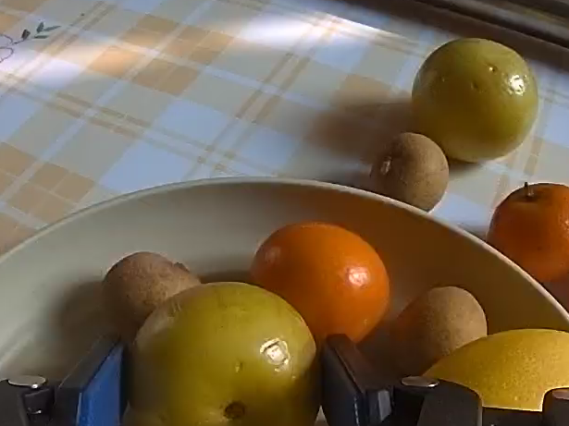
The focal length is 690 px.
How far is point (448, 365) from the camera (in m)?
0.145
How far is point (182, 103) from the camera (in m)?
0.281
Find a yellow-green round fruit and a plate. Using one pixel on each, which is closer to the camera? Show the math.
Yellow-green round fruit: pixel (222, 366), depth: about 12.3 cm
Plate: pixel (32, 311), depth: about 19.4 cm
Depths: 12.3 < 19.4
Closer: yellow-green round fruit
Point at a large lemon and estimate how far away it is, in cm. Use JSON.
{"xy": [511, 371], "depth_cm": 13.3}
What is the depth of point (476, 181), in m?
0.246
